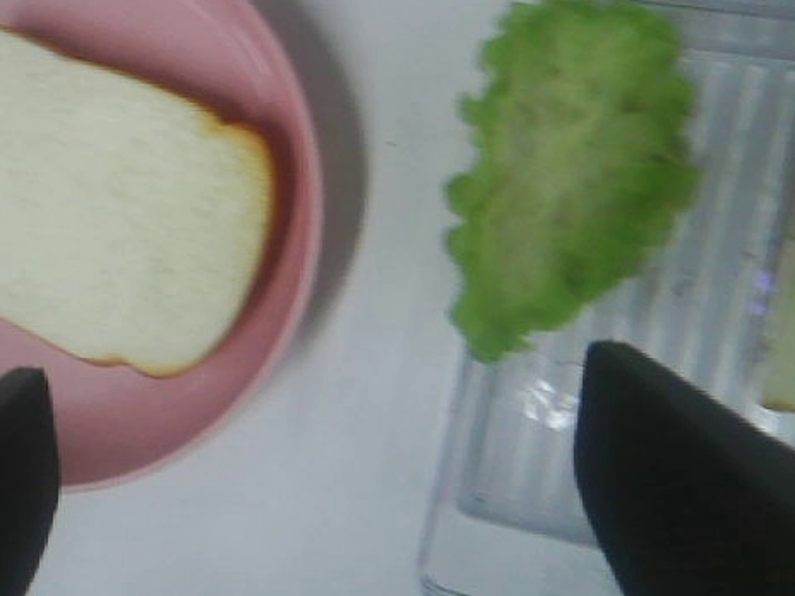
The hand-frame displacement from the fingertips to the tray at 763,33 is 15.1 centimetres to the right, 2.2 centimetres up and 17.2 centimetres forward.
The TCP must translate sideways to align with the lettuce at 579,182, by 9.0 centimetres to the right.
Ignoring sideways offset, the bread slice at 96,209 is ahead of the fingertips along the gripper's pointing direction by 18.1 centimetres.
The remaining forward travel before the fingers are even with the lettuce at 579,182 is 14.7 centimetres.
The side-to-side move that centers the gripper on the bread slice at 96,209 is 6.8 centimetres to the left.
